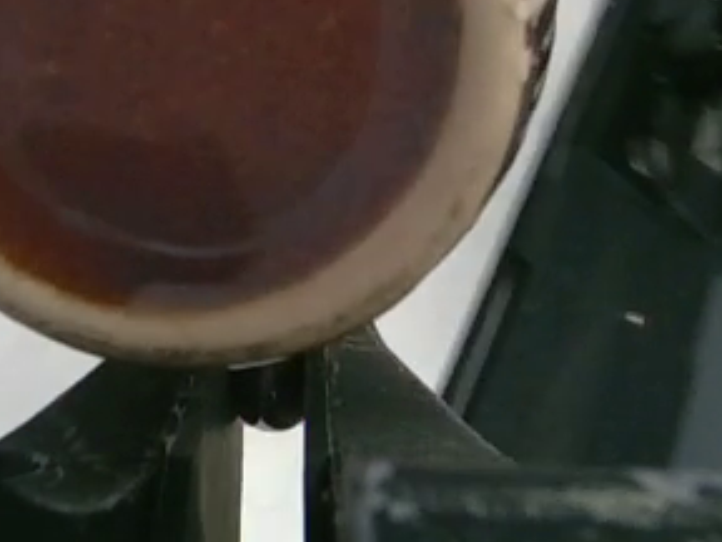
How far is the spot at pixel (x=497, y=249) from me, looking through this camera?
22 in.
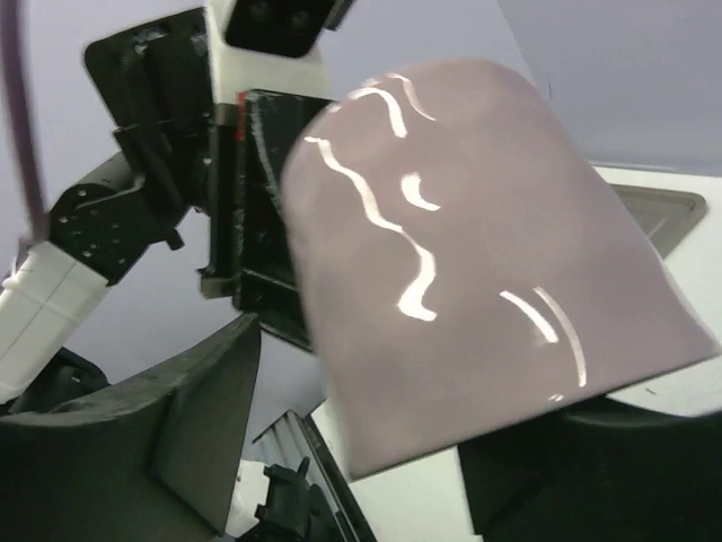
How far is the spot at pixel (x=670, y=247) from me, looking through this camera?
23 in.
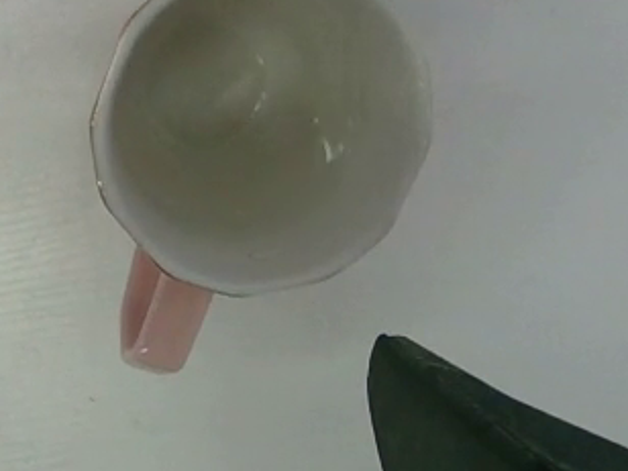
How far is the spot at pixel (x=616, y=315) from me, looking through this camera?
15 in.
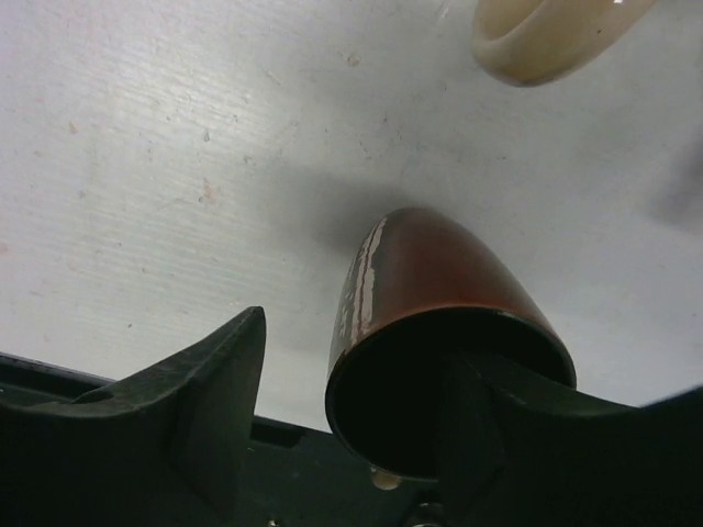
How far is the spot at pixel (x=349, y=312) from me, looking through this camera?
5 in.
